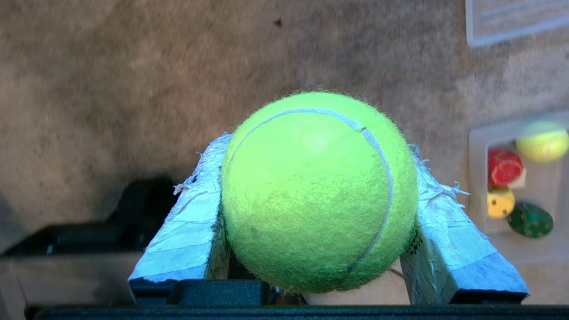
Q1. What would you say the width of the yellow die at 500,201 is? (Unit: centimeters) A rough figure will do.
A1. 5 centimeters

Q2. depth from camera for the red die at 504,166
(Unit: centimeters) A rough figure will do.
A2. 49 centimeters

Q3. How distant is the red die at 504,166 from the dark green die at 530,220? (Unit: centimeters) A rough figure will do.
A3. 14 centimeters

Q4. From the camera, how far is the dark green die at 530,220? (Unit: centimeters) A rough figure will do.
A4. 53 centimeters

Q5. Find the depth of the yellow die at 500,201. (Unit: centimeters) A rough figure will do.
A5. 52 centimeters

